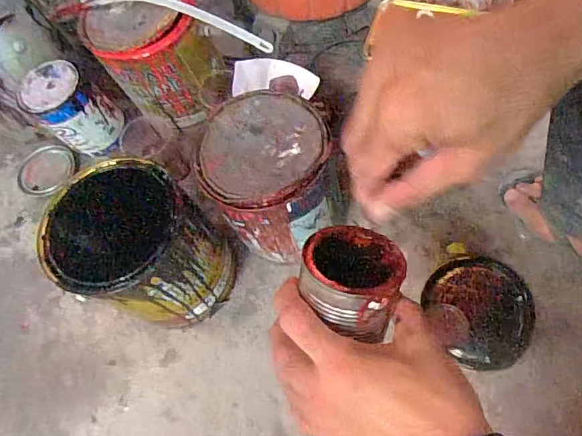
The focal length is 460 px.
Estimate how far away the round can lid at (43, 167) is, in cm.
76.9
